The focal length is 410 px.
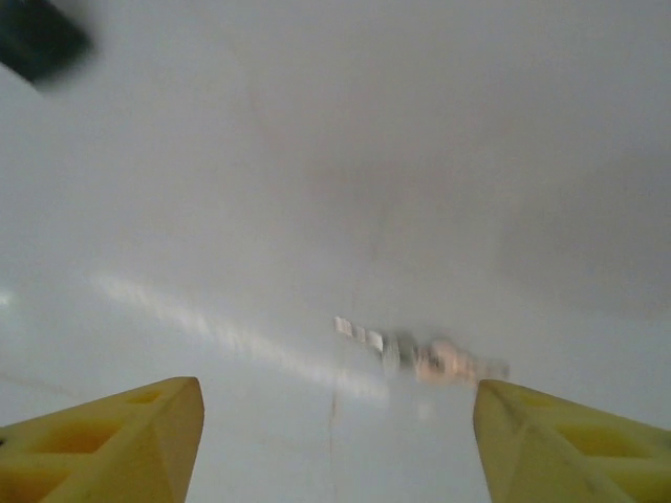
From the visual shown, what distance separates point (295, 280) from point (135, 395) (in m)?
0.109

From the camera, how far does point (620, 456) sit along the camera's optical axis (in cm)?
6.8

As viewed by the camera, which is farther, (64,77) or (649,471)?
(64,77)

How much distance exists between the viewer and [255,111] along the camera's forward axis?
176 millimetres

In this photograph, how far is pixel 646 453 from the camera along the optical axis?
63 millimetres

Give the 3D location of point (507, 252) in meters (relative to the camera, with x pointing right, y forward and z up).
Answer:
(0.077, 0.179, -0.001)

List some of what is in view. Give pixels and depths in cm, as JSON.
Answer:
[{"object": "key", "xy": [424, 354], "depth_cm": 18.8}]

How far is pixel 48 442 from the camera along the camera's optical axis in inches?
2.60

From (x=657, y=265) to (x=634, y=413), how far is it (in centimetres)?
6.9

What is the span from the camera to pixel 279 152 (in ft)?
0.583

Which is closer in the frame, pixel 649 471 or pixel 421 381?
pixel 649 471

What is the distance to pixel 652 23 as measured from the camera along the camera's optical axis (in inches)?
6.35

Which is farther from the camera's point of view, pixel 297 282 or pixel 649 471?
pixel 297 282

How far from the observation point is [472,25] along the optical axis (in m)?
0.165

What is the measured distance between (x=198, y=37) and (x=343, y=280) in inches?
4.77

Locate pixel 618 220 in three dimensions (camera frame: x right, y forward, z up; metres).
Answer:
(0.122, 0.174, 0.012)

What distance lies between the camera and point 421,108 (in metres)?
0.171

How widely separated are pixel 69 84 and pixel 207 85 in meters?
0.062
